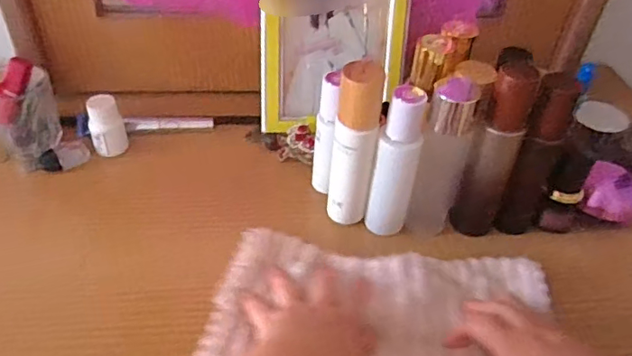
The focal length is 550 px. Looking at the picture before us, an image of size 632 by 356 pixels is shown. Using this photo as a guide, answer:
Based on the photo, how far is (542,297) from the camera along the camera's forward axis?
19.49 inches

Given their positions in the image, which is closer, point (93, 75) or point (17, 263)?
point (17, 263)

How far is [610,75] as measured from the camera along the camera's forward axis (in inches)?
33.96

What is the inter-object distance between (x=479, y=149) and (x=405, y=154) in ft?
0.234

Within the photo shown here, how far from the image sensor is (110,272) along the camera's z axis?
1.994ft

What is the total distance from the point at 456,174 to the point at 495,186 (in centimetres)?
4.1

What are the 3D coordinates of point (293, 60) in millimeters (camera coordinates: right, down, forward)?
(-26, -139, 651)

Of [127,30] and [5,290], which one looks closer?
[5,290]

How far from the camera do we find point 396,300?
1.597ft

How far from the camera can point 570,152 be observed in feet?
1.742

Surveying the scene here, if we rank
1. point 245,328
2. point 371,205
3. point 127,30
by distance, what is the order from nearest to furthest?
point 245,328
point 371,205
point 127,30

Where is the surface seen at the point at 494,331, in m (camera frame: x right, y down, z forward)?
(0.139, 0.119, 0.427)

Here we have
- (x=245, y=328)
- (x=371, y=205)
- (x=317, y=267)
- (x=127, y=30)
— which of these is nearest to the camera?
(x=245, y=328)

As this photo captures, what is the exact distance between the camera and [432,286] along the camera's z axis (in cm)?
49.6

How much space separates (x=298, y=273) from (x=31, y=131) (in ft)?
1.149

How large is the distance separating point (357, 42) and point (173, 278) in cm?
34.6

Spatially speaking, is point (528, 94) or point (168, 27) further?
point (168, 27)

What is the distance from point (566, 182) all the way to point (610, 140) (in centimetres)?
14.9

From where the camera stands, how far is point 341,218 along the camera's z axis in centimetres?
57.2

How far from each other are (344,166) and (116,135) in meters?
0.274

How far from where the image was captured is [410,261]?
0.504 meters

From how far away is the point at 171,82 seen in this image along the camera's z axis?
707 millimetres

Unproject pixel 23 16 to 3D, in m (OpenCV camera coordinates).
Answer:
(-0.324, -0.178, 0.606)
